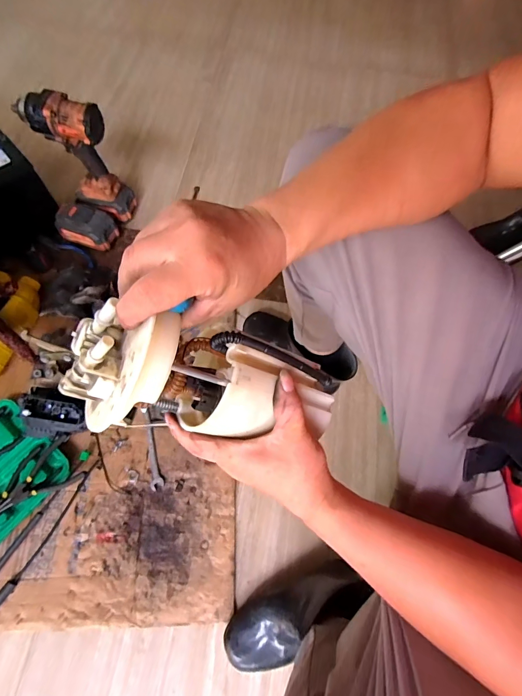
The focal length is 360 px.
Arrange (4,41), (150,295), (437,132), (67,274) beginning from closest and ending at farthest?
(150,295) < (437,132) < (67,274) < (4,41)

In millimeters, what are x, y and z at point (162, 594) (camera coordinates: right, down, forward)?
(-171, 428, 622)

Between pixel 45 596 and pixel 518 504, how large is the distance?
736 millimetres

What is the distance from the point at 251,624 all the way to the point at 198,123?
128.3cm

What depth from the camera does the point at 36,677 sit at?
1.941ft

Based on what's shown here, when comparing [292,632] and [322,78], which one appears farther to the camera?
[322,78]

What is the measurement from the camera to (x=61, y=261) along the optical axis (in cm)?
89.8

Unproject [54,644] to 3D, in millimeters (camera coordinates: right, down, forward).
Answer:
(-353, 507, 613)

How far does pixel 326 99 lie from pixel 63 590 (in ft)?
5.689

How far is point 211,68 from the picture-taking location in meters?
1.297

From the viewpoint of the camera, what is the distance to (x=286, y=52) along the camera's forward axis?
1.295m

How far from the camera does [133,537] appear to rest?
0.657 m

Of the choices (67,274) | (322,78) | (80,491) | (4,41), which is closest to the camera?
(80,491)

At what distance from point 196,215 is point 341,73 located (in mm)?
1533

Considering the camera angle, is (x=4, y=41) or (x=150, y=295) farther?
(x=4, y=41)

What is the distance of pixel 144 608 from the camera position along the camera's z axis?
24.18 inches

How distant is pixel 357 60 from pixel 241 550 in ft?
5.460

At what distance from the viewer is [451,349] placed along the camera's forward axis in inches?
15.10

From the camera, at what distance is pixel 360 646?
32.4cm

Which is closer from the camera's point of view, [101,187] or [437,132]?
[437,132]

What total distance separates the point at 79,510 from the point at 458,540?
0.641 meters

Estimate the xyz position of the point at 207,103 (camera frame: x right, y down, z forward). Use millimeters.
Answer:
(-167, -764, 1121)

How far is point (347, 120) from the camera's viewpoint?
148.8cm
